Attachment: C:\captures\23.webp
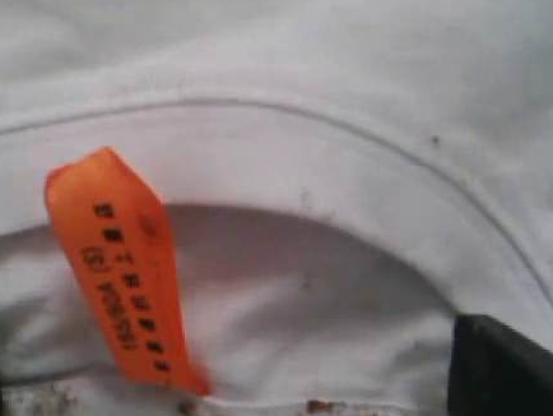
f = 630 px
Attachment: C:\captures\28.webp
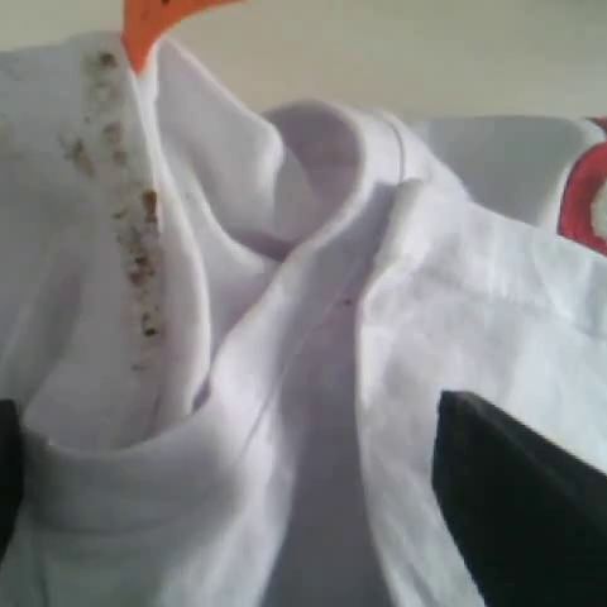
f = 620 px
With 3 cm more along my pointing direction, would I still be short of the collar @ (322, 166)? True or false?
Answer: True
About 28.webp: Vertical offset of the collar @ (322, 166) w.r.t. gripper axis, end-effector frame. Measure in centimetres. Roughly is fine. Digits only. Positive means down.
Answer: -4
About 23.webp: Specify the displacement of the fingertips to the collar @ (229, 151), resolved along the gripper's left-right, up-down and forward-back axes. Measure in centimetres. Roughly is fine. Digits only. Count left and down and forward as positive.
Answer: (0, -4, 1)
